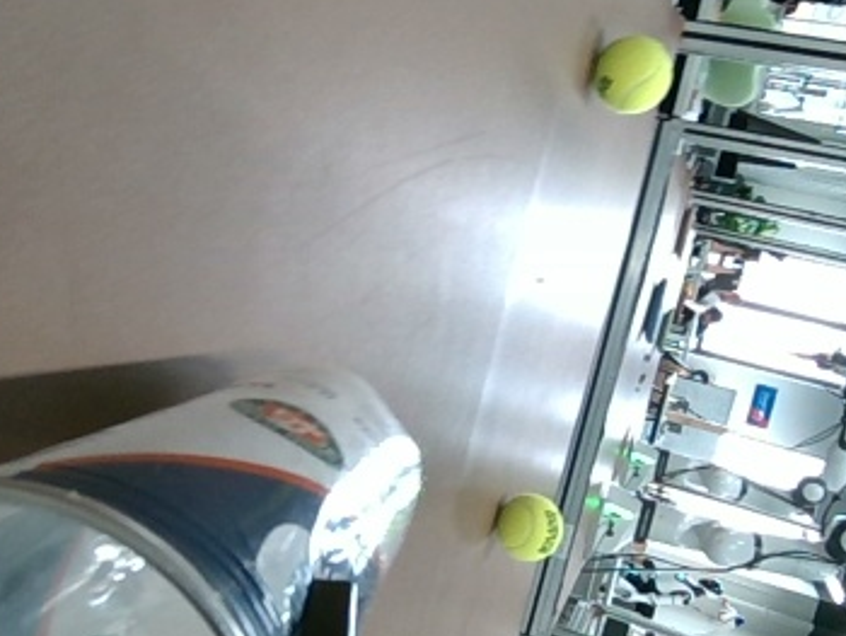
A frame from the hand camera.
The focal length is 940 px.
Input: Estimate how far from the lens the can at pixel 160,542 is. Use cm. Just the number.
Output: 13.1
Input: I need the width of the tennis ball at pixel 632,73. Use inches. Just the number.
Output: 2.6
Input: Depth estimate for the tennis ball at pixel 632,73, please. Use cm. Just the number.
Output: 81.1
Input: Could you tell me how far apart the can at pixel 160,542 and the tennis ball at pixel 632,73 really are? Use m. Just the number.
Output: 0.769
